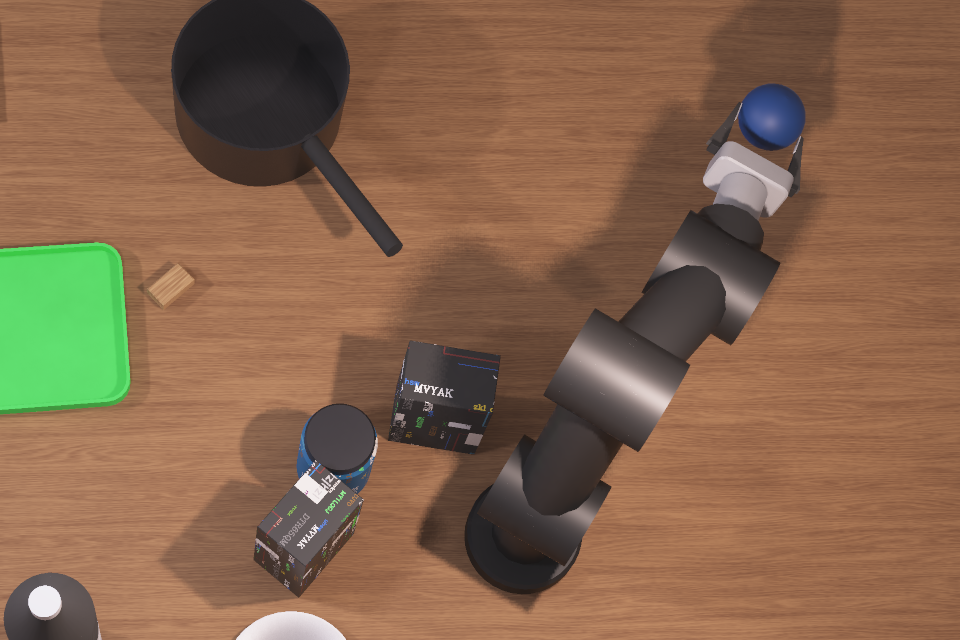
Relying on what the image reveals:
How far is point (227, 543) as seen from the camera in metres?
2.49

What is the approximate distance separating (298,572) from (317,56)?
25.48 inches

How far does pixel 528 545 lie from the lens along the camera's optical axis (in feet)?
7.88

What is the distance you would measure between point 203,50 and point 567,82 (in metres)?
0.43

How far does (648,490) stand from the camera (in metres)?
2.56

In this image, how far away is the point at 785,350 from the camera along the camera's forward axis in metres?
2.64

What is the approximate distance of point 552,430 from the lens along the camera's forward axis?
7.318ft

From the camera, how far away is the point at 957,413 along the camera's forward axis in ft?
8.65

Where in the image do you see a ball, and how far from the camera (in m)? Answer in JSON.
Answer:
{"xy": [771, 117], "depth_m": 2.420}

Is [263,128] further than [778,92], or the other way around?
[263,128]

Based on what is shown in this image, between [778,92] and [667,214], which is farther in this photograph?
[667,214]

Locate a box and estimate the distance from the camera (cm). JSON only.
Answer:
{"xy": [307, 528], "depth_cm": 233.8}

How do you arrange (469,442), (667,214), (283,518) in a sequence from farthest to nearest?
1. (667,214)
2. (469,442)
3. (283,518)

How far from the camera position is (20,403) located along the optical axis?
8.221 feet

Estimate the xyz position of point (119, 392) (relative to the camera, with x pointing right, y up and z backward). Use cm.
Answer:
(-40.1, -8.1, -252.3)

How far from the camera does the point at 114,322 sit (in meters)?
2.55

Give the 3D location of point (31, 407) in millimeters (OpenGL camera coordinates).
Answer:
(-493, -96, -2490)

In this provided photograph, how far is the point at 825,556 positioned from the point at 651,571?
0.661 feet

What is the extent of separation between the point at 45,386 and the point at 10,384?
0.126 ft
